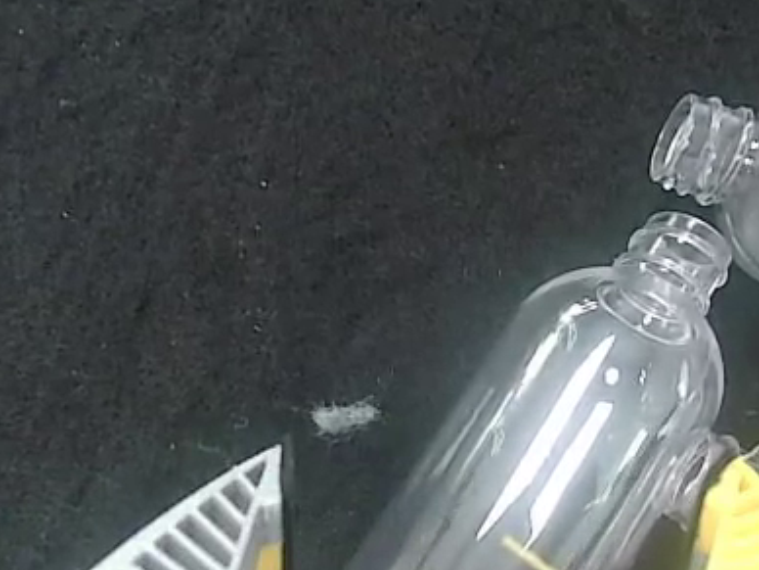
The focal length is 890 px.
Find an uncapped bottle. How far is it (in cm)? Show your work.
Position in the image: (568, 382)
Edges: (439, 433), (635, 559)
Size in the image = sqrt((635 - 439)**2 + (559 - 433)**2) = 233 px
Physical size ~ 3.9 cm
Distance = focal length * physical size / size in the image = 890 * 3.9 / 233 = 14.9 cm
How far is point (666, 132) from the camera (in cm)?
17.8
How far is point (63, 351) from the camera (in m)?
0.177
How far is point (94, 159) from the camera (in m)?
0.186
